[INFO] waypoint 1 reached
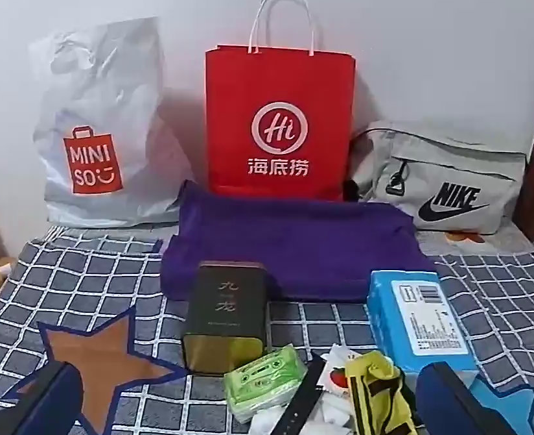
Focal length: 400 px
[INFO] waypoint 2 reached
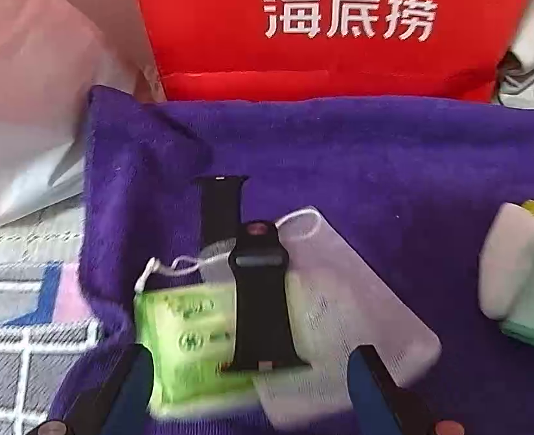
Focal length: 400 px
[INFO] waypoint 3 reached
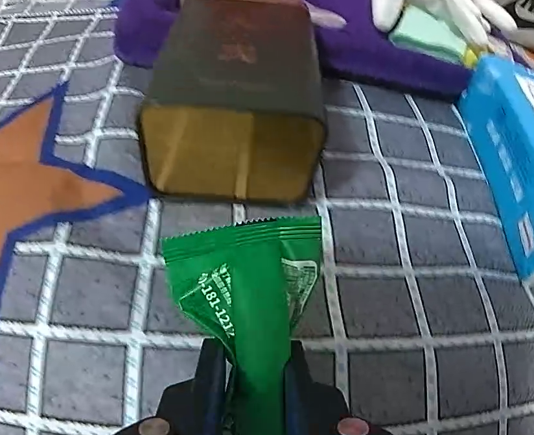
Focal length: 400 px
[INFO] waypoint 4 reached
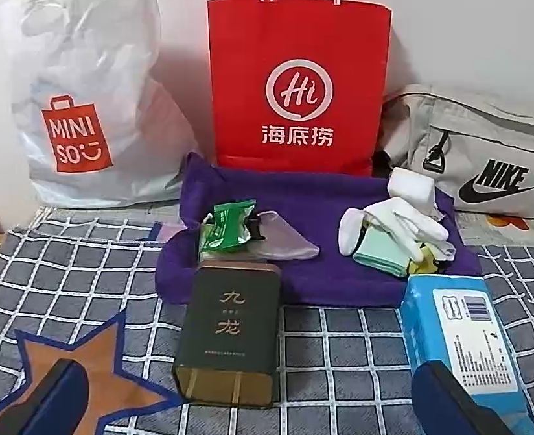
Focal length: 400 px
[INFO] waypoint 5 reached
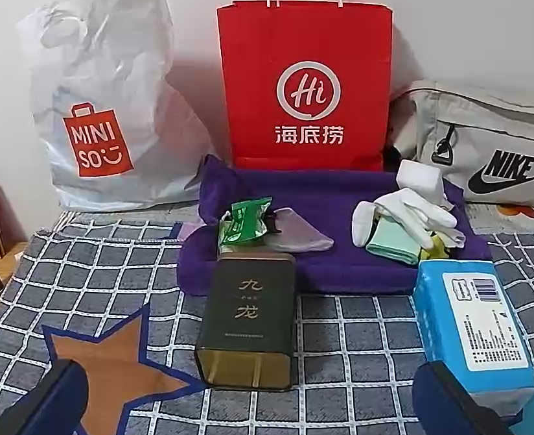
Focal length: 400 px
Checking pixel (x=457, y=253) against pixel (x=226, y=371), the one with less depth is pixel (x=226, y=371).
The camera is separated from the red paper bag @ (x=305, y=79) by 50.6 centimeters.
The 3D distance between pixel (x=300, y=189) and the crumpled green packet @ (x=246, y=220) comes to 13.8 centimeters.
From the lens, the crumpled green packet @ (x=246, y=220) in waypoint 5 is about 47.2 centimeters away.
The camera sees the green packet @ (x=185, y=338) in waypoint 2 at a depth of 15.1 centimeters.
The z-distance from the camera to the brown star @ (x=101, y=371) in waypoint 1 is 36.9 centimeters.
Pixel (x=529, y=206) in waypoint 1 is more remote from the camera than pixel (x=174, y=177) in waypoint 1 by 19.6 centimeters.
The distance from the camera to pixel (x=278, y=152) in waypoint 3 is 17.1 centimeters.
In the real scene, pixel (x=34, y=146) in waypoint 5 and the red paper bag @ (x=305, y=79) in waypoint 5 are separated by 54.4 centimeters, point to point.
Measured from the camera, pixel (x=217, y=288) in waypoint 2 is 16.8 centimeters away.
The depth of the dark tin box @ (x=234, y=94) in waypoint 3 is 15.5 centimeters.
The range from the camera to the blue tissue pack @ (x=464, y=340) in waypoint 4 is 30.7 centimeters.
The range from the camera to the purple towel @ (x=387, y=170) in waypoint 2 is 24.0 centimeters.
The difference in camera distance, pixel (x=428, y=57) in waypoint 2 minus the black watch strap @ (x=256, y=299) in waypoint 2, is 4.8 centimeters.
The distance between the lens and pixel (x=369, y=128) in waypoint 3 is 25.0 centimeters.
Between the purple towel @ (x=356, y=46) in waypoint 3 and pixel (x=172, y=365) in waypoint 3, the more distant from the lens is the purple towel @ (x=356, y=46) in waypoint 3.
